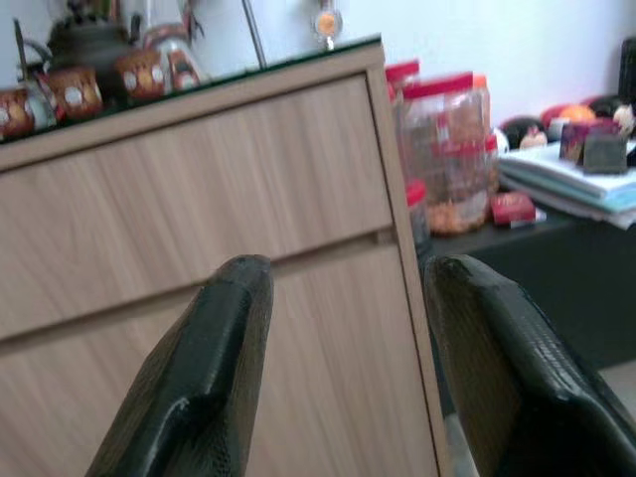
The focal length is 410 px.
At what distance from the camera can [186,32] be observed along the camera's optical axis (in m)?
0.64

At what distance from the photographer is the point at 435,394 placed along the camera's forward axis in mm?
519

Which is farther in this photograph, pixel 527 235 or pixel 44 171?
pixel 527 235

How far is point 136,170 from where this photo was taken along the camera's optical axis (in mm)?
364

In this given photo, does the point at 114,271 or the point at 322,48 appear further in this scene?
the point at 322,48

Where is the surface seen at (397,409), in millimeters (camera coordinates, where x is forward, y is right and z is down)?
(518, 98, 223)

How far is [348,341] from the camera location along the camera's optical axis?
0.47 m

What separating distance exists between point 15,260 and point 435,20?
901mm

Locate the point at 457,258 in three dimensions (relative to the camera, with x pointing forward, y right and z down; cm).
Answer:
(9.3, 3.1, 0.5)

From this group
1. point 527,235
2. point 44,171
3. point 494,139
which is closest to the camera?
point 44,171

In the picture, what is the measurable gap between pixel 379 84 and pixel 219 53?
1.972ft

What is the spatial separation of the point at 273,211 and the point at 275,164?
46 millimetres

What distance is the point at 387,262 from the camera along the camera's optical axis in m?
0.44

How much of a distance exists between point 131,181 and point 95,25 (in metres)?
0.21

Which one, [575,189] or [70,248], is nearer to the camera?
[70,248]

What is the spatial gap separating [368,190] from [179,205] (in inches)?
7.21

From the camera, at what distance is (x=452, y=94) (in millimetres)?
664

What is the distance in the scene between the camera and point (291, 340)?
453 millimetres

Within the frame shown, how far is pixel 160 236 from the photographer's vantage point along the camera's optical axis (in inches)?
15.29

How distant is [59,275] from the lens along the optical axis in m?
0.39

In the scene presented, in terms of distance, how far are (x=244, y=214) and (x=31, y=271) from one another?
0.688ft

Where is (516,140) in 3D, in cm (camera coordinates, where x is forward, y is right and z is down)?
(92.5, 44.5, -22.0)

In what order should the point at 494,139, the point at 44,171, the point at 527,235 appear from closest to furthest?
the point at 44,171 < the point at 527,235 < the point at 494,139
